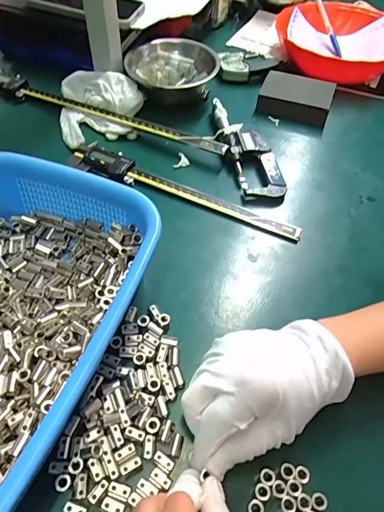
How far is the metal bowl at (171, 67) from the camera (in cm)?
52.5
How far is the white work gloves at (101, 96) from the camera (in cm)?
49.4
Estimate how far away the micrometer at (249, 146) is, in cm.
45.9
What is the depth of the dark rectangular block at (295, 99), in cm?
52.3
